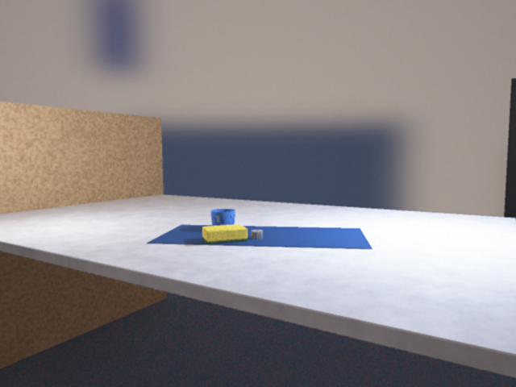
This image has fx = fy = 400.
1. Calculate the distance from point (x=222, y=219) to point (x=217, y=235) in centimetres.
14.9
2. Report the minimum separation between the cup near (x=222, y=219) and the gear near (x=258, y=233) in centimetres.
10.6
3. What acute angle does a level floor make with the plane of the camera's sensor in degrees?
84
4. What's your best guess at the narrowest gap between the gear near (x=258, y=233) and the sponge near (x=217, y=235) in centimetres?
1.9
